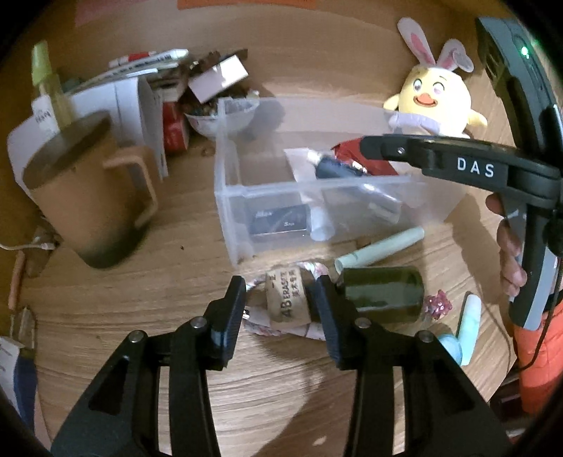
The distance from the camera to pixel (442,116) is 25 centimeters.
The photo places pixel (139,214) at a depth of 16 centimeters.
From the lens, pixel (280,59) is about 27 centimeters away.
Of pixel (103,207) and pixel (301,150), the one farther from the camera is pixel (301,150).
